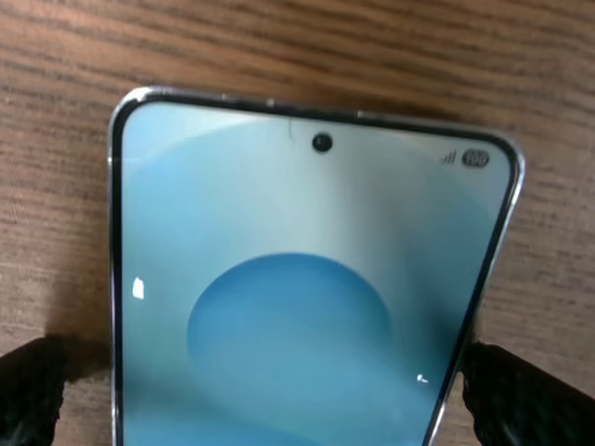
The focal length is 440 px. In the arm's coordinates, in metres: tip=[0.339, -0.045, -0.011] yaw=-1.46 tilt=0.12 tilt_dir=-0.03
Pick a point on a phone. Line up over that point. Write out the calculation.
Phone: at (308, 220)
Spot straight below the gripper: (267, 364)
Offset right in the picture ≈ 0.007 m
Offset up in the picture ≈ 0.034 m
Picture right, in the arm's axes = (cos(yaw), sin(yaw)) = (cos(-1.46), sin(-1.46)) = (0.111, -0.994)
Picture up, in the arm's axes = (-sin(yaw), cos(yaw)) = (0.994, 0.111)
Move = offset right × picture right + offset up × picture up = 0.007 × (0.111, -0.994) + 0.034 × (0.994, 0.111) = (0.035, -0.003) m
Goal = tip + move = (0.339, -0.045) + (0.035, -0.003) = (0.374, -0.048) m
Distance to move = √(0.035² + (-0.003)²) = 0.035 m
Lined up before moving (within 0.02 m)? 0.035 ≥ 0.02, so no
